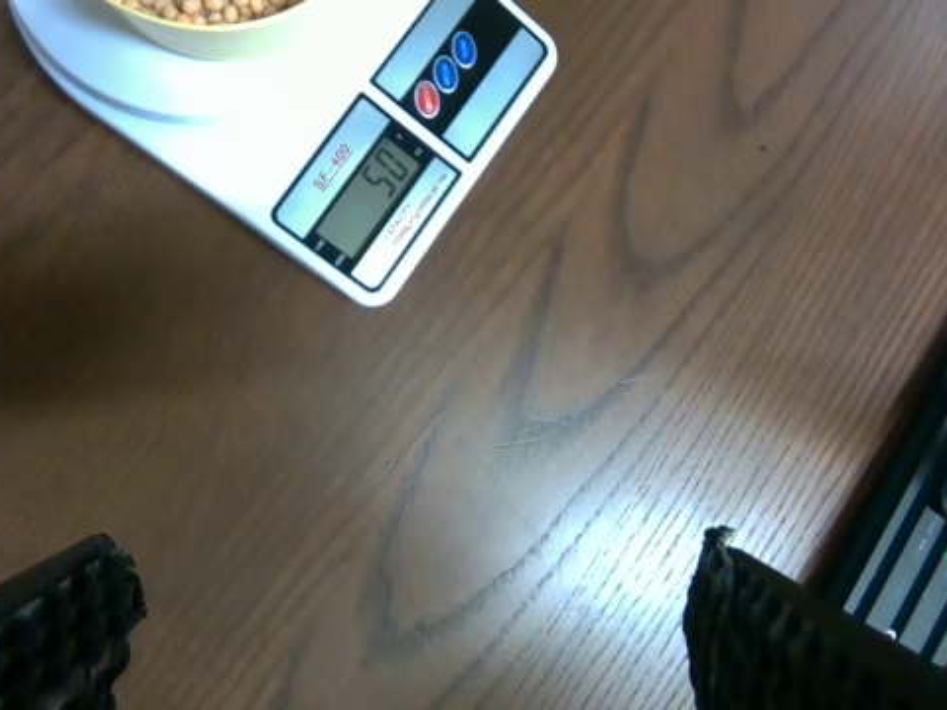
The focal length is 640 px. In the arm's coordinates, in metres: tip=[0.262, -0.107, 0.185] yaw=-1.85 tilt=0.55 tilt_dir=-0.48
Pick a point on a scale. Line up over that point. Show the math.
Scale: pixel (338, 137)
Where the gripper would land: (364, 465)
Gap right in the image ≈ -0.014 m
Gap up in the image ≈ 0.141 m
Image right, in the arm's axes = (cos(yaw), sin(yaw)) = (cos(-1.85), sin(-1.85)) = (-0.276, -0.961)
Image up, in the arm's axes = (-sin(yaw), cos(yaw)) = (0.961, -0.276)
Move = gap right × image right + gap up × image up = -0.014 × (-0.276, -0.961) + 0.141 × (0.961, -0.276) = (0.139, -0.025) m
New position = tip + move = (0.262, -0.107) + (0.139, -0.025) = (0.401, -0.132) m
Length of the move = √(0.139² + (-0.025)²) = 0.141 m
Lined up already (within 0.02 m)? 0.141 ≥ 0.02, so no
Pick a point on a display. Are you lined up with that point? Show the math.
Display: pixel (389, 168)
Where the gripper would land: (364, 465)
Gap right in the image ≈ 0.008 m
Gap up in the image ≈ 0.129 m
Image right, in the arm's axes = (cos(yaw), sin(yaw)) = (cos(-1.85), sin(-1.85)) = (-0.276, -0.961)
Image up, in the arm's axes = (-sin(yaw), cos(yaw)) = (0.961, -0.276)
Move = gap right × image right + gap up × image up = 0.008 × (-0.276, -0.961) + 0.129 × (0.961, -0.276) = (0.122, -0.043) m
New position = tip + move = (0.262, -0.107) + (0.122, -0.043) = (0.384, -0.150) m
Length of the move = √(0.122² + (-0.043)²) = 0.129 m
Lined up (within 0.02 m)? 0.129 ≥ 0.02, so no
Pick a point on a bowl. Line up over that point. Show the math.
Bowl: pixel (245, 40)
Where the gripper would land: (364, 465)
Gap right in the image ≈ -0.047 m
Gap up in the image ≈ 0.154 m
Image right, in the arm's axes = (cos(yaw), sin(yaw)) = (cos(-1.85), sin(-1.85)) = (-0.276, -0.961)
Image up, in the arm's axes = (-sin(yaw), cos(yaw)) = (0.961, -0.276)
Move = gap right × image right + gap up × image up = -0.047 × (-0.276, -0.961) + 0.154 × (0.961, -0.276) = (0.161, 0.003) m
New position = tip + move = (0.262, -0.107) + (0.161, 0.003) = (0.423, -0.104) m
Length of the move = √(0.161² + 0.003²) = 0.161 m
Lined up already (within 0.02 m)? 0.161 ≥ 0.02, so no
